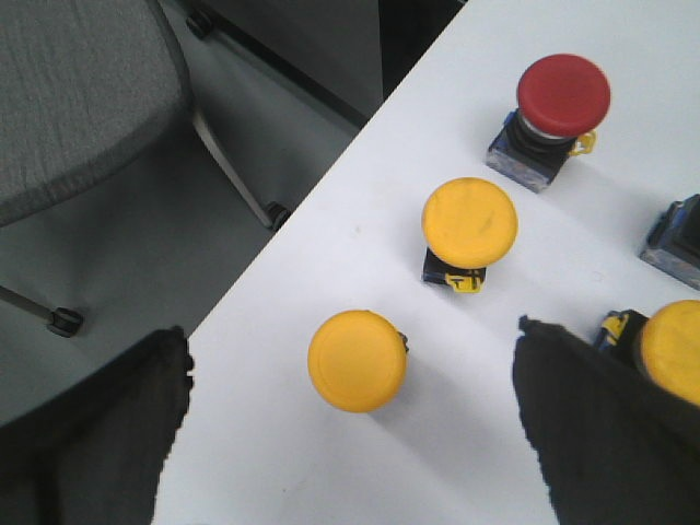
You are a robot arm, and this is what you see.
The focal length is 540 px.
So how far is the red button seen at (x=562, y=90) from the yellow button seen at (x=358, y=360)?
140 millimetres

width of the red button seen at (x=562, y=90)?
37 millimetres

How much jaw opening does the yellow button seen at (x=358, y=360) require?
37 millimetres

